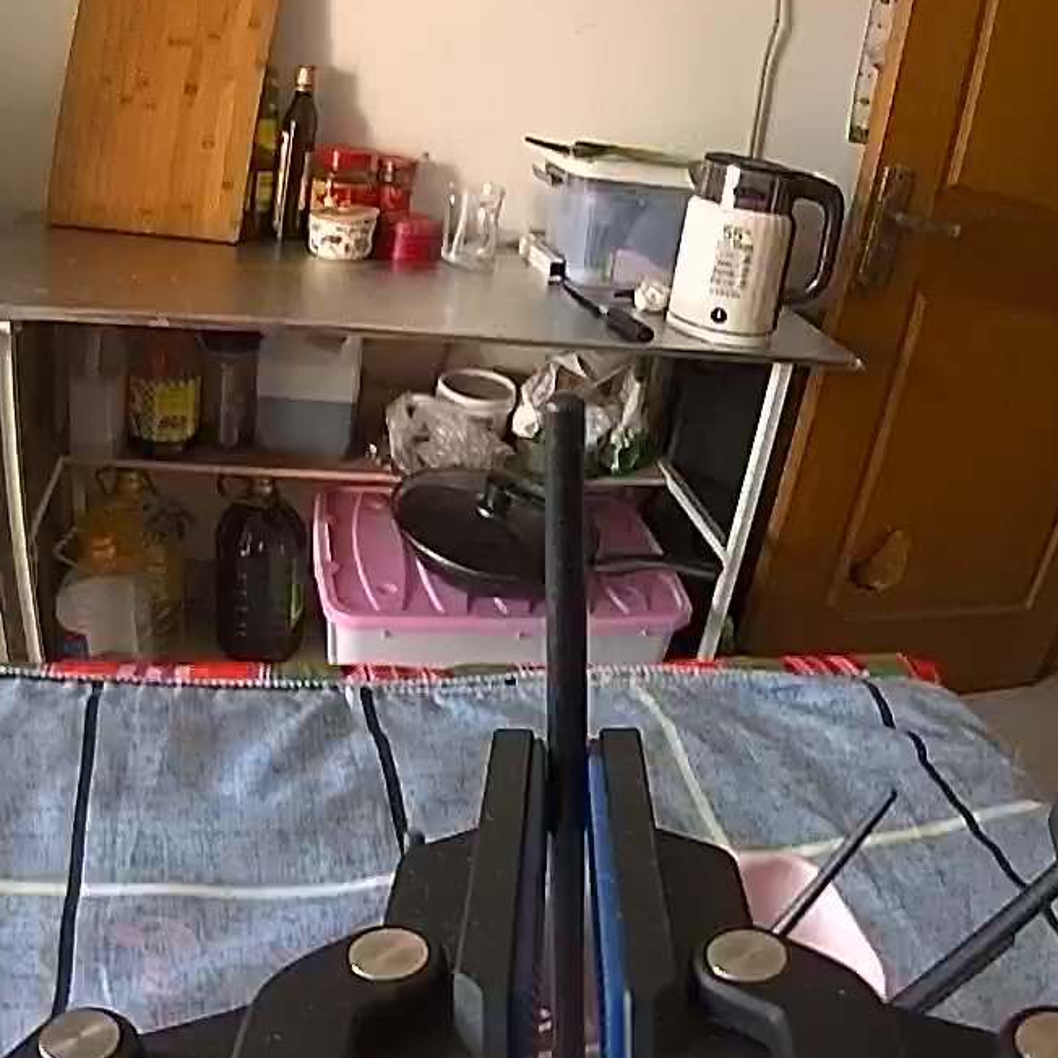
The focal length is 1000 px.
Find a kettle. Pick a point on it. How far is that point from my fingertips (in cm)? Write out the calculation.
Where the fingertips would meet: at (571, 760), depth ≈ 13.1 cm
Kettle: at (732, 260), depth ≈ 124.3 cm
Forward = object depth - fingertip depth = 124.3 - 13.1 = 111.2 cm
Right of the fingertips ≈ 20.4 cm
Down from the fingertips ≈ -34.2 cm
Total distance = sqrt(forward^2 + right^2 + down^2) = sqrt(111.2^2 + 20.4^2 + (-34.2)^2) = 118.1 cm
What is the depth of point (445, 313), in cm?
124.3
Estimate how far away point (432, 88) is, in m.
1.463
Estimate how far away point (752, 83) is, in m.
1.592
